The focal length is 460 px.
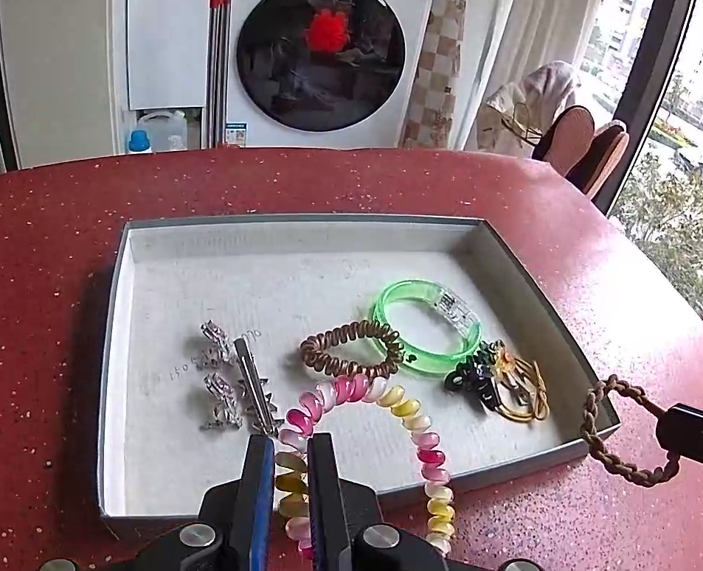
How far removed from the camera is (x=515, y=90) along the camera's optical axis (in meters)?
1.090

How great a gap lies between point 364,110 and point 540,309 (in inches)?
46.70

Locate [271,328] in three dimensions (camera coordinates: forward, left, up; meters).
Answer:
(0.284, 0.051, -0.027)

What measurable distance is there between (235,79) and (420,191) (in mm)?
937

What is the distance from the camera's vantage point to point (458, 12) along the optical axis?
126.8cm

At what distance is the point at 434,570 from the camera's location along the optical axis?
6.6 cm

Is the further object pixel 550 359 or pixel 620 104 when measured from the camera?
pixel 620 104

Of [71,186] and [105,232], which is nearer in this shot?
[105,232]

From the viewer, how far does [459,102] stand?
1.541 meters

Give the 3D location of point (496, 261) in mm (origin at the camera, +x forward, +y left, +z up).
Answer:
(366, -121, 22)

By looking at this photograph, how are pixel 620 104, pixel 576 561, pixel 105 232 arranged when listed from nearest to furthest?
pixel 576 561
pixel 105 232
pixel 620 104

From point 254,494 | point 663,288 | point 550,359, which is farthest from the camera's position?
point 663,288

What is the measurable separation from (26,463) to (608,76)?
196.6 cm

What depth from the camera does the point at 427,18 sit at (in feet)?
3.947

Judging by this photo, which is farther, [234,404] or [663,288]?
[663,288]

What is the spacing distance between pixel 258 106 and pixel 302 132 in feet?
0.543

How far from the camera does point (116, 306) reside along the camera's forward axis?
23.8 centimetres

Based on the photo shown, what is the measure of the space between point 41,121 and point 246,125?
61.2 centimetres

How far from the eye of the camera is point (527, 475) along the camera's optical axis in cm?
24.2

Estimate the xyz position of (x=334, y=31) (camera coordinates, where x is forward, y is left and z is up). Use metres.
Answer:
(1.155, 0.026, 0.727)

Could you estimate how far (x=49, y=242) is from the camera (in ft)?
1.022

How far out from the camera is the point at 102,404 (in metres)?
0.183

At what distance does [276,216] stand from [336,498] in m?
0.258
